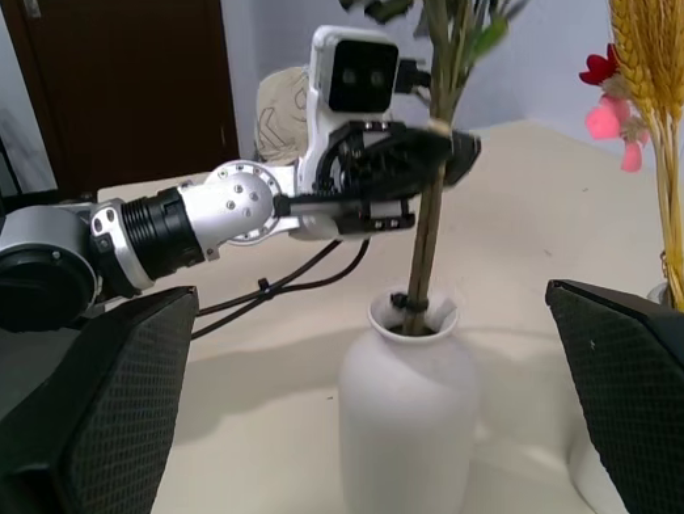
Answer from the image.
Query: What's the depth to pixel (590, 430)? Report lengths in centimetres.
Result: 8.9 cm
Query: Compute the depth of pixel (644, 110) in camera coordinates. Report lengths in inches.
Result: 10.2 in
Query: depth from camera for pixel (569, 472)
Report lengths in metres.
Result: 0.327 m
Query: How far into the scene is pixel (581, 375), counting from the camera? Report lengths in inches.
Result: 3.6 in
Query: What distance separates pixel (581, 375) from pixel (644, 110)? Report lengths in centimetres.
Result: 22.1 cm
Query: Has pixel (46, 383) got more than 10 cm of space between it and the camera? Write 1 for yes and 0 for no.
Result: 0
